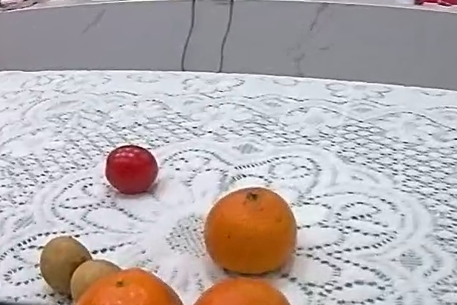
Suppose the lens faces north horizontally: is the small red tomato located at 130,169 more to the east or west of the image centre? west
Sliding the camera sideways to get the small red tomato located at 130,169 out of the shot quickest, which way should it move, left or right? right
